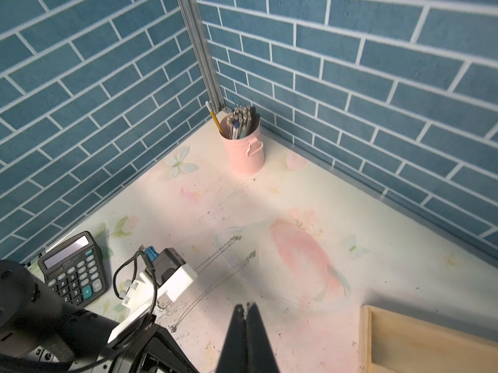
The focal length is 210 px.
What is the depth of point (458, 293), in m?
0.344
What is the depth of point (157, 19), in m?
0.497
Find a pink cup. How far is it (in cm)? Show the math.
Position in the image: (245, 149)
Opposite edges: (228, 156), (263, 145)
Span in the image = √((263 − 228)² + (156 − 145)²) = 37 px
True span ≈ 8.4 cm
Depth = focal length × true span / span in the image = 210 × 8.4 / 37 = 47.7 cm
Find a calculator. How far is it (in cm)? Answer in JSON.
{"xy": [71, 266], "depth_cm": 46.0}
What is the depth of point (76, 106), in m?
0.476
